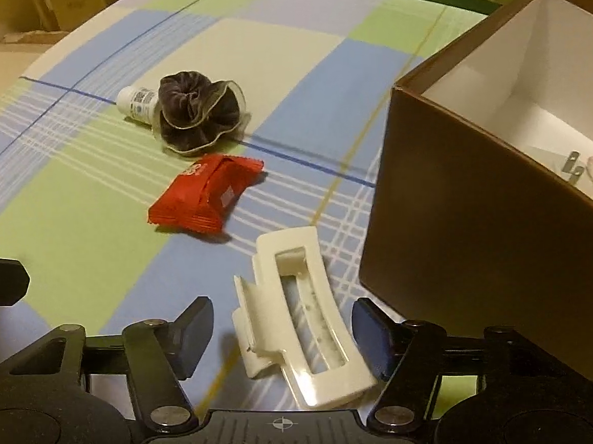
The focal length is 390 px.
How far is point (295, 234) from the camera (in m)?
0.184
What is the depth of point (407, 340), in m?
0.093
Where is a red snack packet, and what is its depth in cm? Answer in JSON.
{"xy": [206, 194], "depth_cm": 21.1}
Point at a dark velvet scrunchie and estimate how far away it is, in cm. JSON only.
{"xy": [196, 113], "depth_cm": 24.9}
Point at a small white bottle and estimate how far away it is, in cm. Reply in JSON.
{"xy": [137, 103], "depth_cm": 27.3}
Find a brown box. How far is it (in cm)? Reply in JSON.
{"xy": [488, 228], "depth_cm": 10.5}
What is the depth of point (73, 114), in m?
0.308
